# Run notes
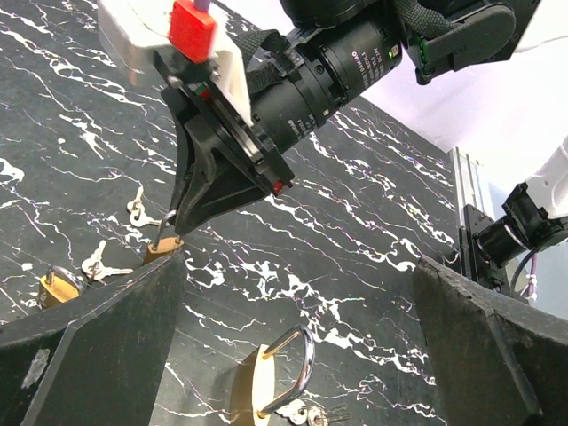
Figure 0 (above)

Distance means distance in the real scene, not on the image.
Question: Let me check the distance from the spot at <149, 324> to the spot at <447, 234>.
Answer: 56.5 cm

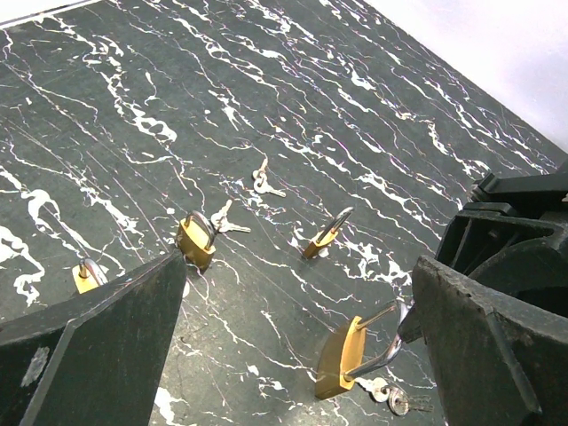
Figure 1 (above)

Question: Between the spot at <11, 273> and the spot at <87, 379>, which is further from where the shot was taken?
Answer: The spot at <11, 273> is the farther one.

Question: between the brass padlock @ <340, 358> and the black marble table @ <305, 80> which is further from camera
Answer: I'd go with the black marble table.

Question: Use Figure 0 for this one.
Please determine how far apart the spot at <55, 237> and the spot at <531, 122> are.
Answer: roughly 82.7 cm

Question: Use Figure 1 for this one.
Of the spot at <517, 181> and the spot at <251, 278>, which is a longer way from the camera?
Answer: The spot at <251, 278>.

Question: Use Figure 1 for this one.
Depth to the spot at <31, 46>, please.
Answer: It's 39.4 cm away.

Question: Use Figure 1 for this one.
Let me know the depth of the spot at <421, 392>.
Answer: 33.3 cm.

